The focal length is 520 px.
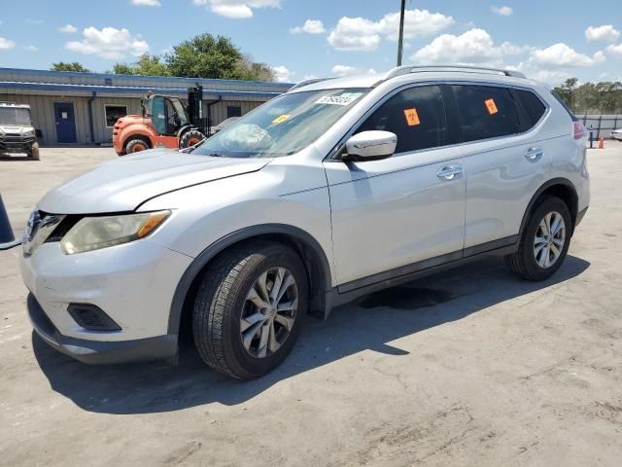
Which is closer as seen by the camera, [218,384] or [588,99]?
[218,384]

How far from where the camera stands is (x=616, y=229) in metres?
6.94

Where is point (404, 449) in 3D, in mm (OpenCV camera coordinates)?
(447, 1025, 2463)

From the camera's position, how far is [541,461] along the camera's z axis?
7.76 feet

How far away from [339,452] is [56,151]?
26.3 meters

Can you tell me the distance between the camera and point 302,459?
2395 millimetres

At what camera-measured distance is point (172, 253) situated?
8.63 ft

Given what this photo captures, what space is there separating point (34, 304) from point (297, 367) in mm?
1615

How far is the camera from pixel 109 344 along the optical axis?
2.65m

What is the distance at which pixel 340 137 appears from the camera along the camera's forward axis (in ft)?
10.8

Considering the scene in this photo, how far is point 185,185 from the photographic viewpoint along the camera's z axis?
280cm

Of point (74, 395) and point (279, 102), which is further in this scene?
point (279, 102)

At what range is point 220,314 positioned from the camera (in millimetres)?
2770

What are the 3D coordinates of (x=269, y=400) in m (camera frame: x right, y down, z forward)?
(-0.23, 0.93, 2.87)

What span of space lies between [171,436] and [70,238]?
3.73 ft

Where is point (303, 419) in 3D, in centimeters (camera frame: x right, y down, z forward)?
(-4, 97, 270)

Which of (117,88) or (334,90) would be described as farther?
(117,88)

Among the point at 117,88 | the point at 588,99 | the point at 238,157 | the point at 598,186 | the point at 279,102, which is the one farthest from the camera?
the point at 588,99

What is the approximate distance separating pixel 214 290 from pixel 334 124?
1.36 metres

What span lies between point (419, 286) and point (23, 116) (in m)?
20.6

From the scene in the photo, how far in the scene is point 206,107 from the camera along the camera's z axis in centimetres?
3416

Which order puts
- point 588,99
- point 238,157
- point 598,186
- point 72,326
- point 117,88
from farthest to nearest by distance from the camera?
1. point 588,99
2. point 117,88
3. point 598,186
4. point 238,157
5. point 72,326

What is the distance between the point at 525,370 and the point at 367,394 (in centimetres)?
103
